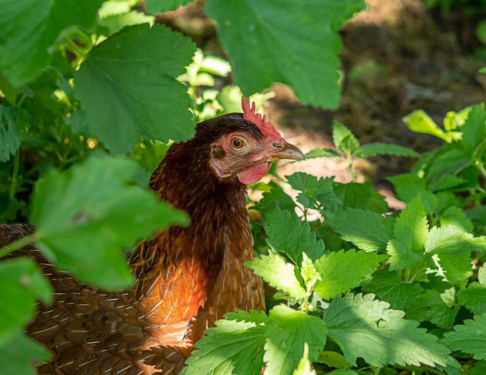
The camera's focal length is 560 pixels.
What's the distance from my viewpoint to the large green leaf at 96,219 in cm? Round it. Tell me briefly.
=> I'd estimate 34 cm.
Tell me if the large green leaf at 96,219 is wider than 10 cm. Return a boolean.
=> false
